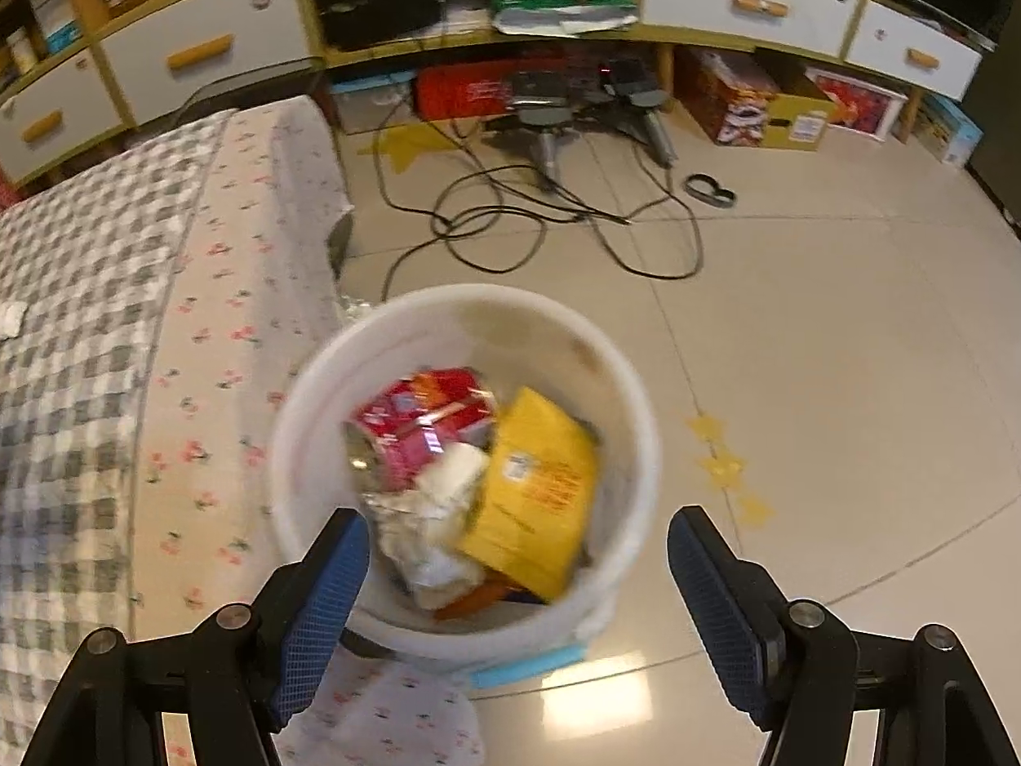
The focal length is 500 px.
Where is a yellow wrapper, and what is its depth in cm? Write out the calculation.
Position in the image: (537, 494)
Opposite edges: (485, 477), (589, 512)
Apparent span = sqrt((589 - 485)^2 + (512 - 477)^2) = 110 px
Real span ≈ 5.9 cm
Distance from the camera = focal length * real span / apparent span = 500 * 5.9 / 110 = 26.8 cm
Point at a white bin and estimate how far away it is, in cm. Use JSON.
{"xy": [514, 336], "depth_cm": 27.9}
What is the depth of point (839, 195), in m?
0.784
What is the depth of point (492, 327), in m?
0.277
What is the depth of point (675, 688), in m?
0.417
